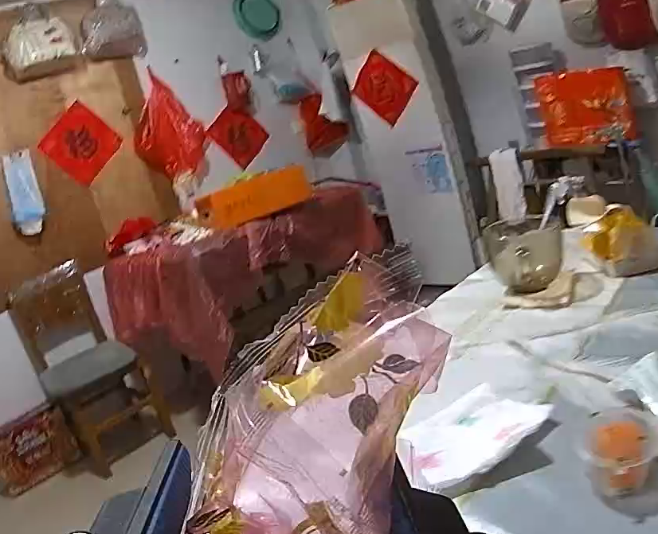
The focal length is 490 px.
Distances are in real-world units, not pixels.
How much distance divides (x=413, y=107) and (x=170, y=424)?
197.6 cm

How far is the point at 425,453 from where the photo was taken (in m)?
0.326

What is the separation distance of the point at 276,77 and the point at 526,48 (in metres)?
1.570

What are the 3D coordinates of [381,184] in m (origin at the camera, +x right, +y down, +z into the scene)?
(0.309, -0.489, 2.861)

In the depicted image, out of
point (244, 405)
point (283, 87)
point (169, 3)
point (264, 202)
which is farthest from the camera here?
point (283, 87)

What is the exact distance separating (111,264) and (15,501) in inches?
45.76

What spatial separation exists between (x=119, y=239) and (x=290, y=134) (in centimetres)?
137.0

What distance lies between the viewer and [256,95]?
289.5 cm

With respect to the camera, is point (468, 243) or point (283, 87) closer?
point (468, 243)

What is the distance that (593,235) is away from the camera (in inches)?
23.34

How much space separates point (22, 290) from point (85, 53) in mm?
1219

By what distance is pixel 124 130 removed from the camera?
230.5 centimetres

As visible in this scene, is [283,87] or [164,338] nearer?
[164,338]

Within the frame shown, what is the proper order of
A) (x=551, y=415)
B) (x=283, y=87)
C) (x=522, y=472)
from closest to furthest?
(x=522, y=472)
(x=551, y=415)
(x=283, y=87)

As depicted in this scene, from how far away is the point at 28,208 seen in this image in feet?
6.250

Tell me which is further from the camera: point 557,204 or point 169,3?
point 169,3

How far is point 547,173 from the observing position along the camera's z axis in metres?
2.116

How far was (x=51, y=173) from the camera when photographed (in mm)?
2025

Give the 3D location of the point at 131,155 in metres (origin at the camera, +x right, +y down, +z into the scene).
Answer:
(-0.991, -0.593, 2.324)

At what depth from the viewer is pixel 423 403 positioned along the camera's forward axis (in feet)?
1.284

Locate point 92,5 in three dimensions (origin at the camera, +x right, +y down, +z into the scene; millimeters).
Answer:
(-1193, -1439, 2117)

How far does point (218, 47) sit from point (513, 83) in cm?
169.2

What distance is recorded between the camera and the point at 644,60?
5.948ft
